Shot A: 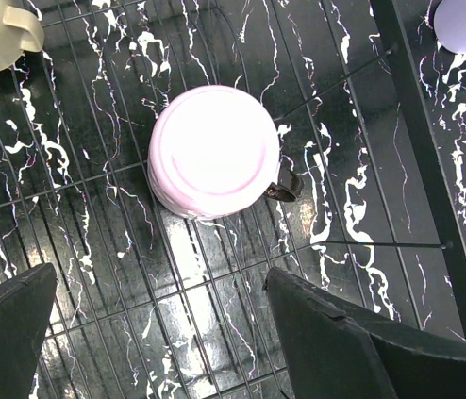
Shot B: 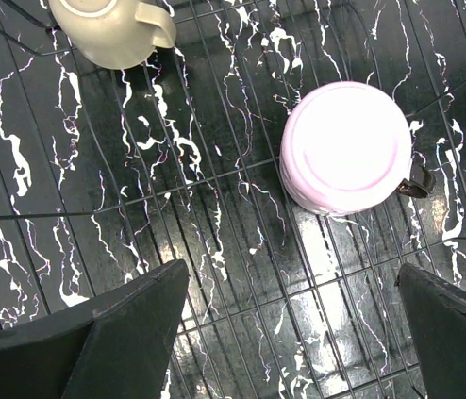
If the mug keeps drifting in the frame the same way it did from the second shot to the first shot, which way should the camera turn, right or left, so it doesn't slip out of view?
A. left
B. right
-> A.
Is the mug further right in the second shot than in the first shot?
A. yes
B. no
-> A.
